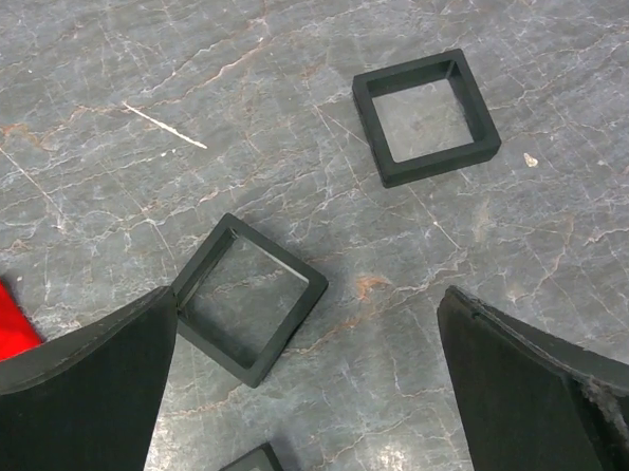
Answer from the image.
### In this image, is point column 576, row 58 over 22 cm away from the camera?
yes

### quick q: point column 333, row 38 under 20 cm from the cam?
no

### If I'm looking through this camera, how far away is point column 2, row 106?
30.9 cm

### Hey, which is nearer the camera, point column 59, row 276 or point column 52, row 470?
point column 52, row 470

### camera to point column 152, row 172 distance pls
28.8 cm

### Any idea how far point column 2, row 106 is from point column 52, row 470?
31.4 cm

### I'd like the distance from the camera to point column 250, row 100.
29.9 cm

